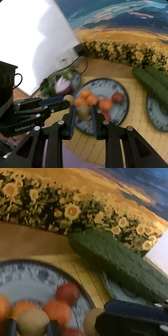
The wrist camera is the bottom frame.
Less than 0.3 metres from the camera: is that where the tan round fruit at pixel column 33, row 323 is? True or false?
true

Is point column 3, row 248 farther from the camera than point column 29, row 289, or is it the other way around? Answer in a sentence.
It's point column 3, row 248.

depth check: point column 105, row 332 vs point column 104, row 292, which is farther
Answer in a sentence.
That's point column 104, row 292.

Where along the depth axis is point column 20, row 205, counting from the camera? Answer in a sentence.
The camera is 0.289 metres from point column 20, row 205.

Camera distance of point column 35, row 282? Answer in a sentence.
The depth is 0.239 metres.

What's the 3D distance point column 3, row 248 to the tan round fruit at pixel column 33, row 323? Tell me briefly.
Roughly 0.187 metres.

